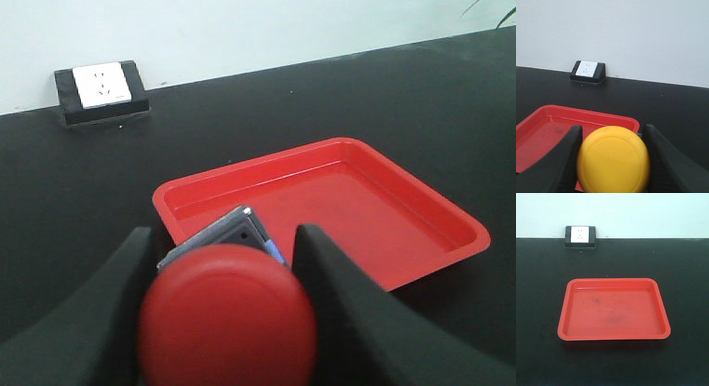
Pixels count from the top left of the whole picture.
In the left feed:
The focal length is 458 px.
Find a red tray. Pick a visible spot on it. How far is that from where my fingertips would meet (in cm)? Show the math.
Where the fingertips would meet: at (228, 256), depth ≈ 12.0 cm
Red tray: at (462, 230), depth ≈ 53.7 cm
Ahead = object depth - fingertip depth = 53.7 - 12.0 = 41.7 cm
Right of the fingertips ≈ 27.3 cm
Down from the fingertips ≈ 7.2 cm
Straight-line distance = sqrt(ahead^2 + right^2 + down^2) = sqrt(41.7^2 + 27.3^2 + 7.2^2) = 50.4 cm
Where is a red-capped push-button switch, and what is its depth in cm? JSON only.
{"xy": [226, 316], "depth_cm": 8.0}
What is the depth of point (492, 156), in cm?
72.0
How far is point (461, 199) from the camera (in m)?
0.622
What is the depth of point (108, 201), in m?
0.616
